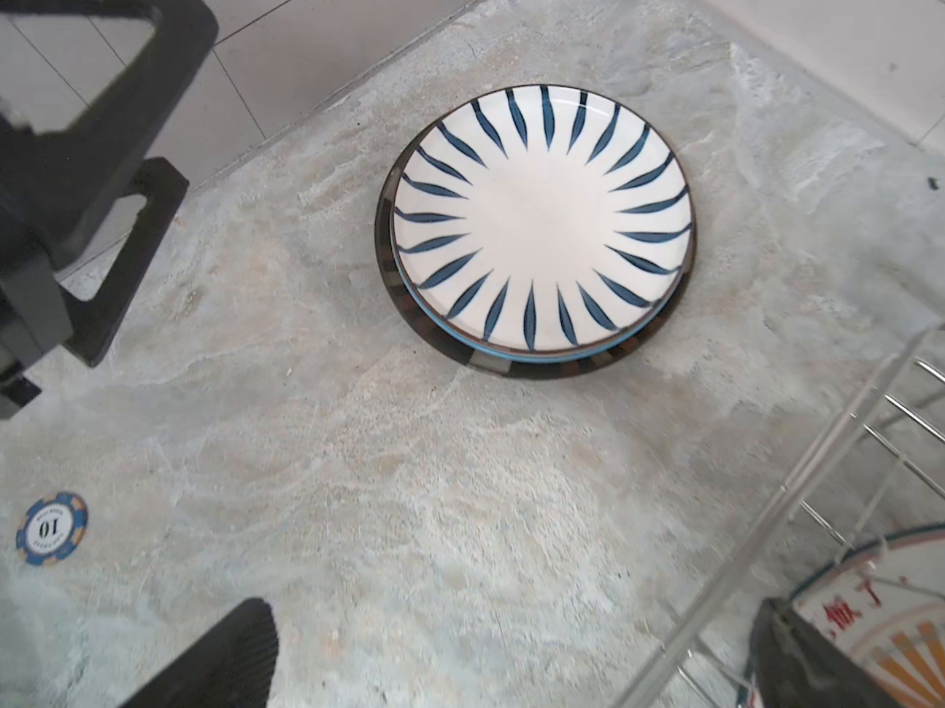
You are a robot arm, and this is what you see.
### With the chosen plate at (x=542, y=224) as the fixed target, is the dish rack at (x=683, y=664) moved down or up in the image?
up

### which direction does the dish rack at (x=683, y=664) have to move sideways to be centered in the pic?
left

### Which side of the chosen plate at (x=542, y=224) are the gripper jaws on in the image, right or left?
left

